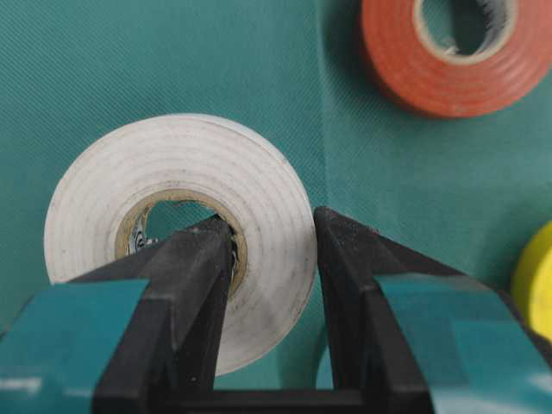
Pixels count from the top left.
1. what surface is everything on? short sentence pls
Everything is on a teal-green woven cloth.
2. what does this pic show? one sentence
A white roll of tape sits at the tips of a black and teal gripper, with a red roll and part of a yellow object nearby on a teal-green cloth.
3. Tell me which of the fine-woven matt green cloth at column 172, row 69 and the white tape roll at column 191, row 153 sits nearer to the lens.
the white tape roll
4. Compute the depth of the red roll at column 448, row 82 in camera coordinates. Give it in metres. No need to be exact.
0.21 m
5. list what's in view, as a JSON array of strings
["white tape roll", "red tape roll", "yellow rounded object, partly in view", "teal-green cloth", "black gripper fingers with teal parts"]
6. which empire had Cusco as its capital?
the Inca Empire
